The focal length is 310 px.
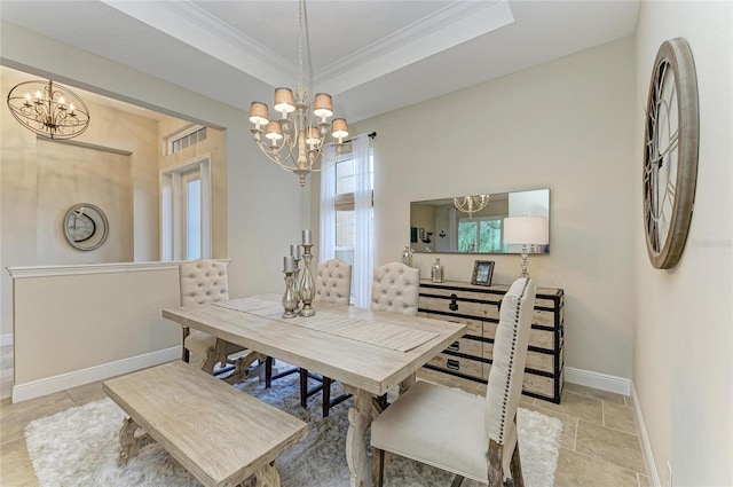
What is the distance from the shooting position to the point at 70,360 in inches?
107

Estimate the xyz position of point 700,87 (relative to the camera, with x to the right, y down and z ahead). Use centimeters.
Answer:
(104, -49, 96)

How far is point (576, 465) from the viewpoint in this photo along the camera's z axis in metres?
1.73

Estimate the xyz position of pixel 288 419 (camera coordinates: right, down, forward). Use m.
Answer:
(-0.36, 0.80, 1.40)

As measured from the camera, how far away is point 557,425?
6.86 feet

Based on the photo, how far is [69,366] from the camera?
8.86 feet

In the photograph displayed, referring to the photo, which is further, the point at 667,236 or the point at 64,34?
the point at 64,34

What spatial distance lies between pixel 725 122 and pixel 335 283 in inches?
97.3

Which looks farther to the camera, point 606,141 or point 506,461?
point 606,141

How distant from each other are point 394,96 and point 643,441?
360 centimetres

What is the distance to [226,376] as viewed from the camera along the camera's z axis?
292 centimetres

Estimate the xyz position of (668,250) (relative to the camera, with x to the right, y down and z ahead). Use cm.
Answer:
(118, 3, 120)

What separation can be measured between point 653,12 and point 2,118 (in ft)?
21.3

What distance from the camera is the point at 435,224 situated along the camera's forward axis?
3.54 meters

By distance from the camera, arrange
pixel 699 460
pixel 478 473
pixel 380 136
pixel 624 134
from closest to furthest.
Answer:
pixel 699 460
pixel 478 473
pixel 624 134
pixel 380 136

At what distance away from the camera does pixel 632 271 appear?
2.47 metres

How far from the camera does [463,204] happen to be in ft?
10.9

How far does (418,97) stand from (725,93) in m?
3.07

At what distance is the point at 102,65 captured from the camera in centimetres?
281

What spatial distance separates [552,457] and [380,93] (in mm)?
3509

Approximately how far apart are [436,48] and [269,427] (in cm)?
309

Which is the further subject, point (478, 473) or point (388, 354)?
point (388, 354)

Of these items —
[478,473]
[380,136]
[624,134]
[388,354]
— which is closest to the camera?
[478,473]
